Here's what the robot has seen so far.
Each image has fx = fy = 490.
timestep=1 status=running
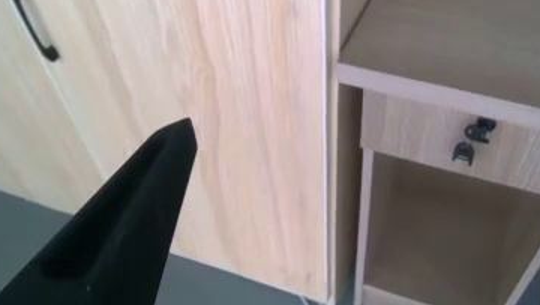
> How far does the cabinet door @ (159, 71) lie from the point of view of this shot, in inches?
27.4
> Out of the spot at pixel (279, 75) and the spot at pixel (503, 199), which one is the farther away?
spot at pixel (503, 199)
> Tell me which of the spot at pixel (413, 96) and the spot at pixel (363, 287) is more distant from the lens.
spot at pixel (363, 287)
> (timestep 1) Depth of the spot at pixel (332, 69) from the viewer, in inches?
22.6
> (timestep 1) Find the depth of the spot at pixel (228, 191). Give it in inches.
33.6
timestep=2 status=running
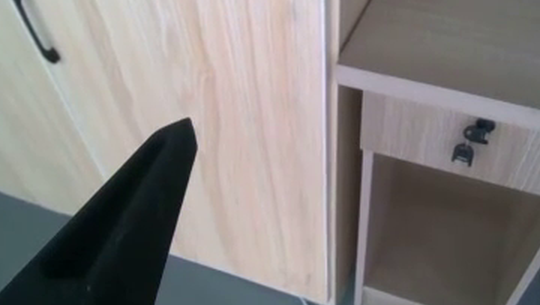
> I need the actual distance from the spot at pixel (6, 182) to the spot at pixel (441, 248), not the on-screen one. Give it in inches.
39.1
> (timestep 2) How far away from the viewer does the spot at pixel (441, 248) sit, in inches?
41.0
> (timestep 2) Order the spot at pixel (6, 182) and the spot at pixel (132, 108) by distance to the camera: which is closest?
spot at pixel (132, 108)
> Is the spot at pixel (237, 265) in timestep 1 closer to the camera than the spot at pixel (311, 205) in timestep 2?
No
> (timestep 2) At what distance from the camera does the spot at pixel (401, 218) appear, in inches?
43.2
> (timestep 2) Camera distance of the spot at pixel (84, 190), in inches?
42.2
